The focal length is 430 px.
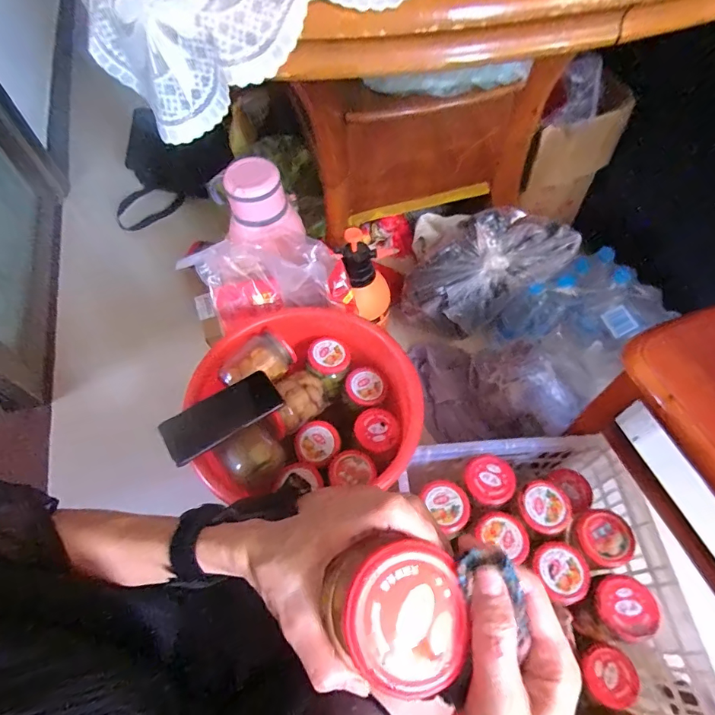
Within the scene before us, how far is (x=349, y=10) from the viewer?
31.1cm

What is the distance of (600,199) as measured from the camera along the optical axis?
100.7 centimetres

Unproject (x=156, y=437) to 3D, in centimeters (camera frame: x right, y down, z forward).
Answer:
(-51.4, 20.5, 108.6)

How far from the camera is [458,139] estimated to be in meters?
0.846

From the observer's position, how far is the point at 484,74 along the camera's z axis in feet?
2.413

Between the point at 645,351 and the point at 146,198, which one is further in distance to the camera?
the point at 146,198

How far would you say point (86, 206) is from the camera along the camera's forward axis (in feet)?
5.016

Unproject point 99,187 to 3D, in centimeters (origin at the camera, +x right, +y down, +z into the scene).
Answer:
(-92.2, -60.7, 151.8)

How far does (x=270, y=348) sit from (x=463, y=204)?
0.585 metres

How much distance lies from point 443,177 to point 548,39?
58.7 cm

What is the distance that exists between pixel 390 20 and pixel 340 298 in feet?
1.516

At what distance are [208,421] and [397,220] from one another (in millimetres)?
637

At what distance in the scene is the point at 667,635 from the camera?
1.777ft

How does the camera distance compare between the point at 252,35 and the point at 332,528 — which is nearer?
the point at 332,528

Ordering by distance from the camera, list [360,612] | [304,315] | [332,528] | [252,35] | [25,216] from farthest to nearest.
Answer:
[25,216]
[304,315]
[252,35]
[332,528]
[360,612]

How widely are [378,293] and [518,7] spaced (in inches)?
23.07

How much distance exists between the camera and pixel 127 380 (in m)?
1.083

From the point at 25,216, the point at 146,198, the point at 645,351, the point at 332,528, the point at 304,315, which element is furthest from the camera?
the point at 25,216

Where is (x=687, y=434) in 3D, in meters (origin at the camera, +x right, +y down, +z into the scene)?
(0.365, 0.085, 0.470)

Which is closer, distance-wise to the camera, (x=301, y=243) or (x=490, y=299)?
(x=301, y=243)

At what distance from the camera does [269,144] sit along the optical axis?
1224mm

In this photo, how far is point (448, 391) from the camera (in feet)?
3.091

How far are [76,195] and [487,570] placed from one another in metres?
1.802
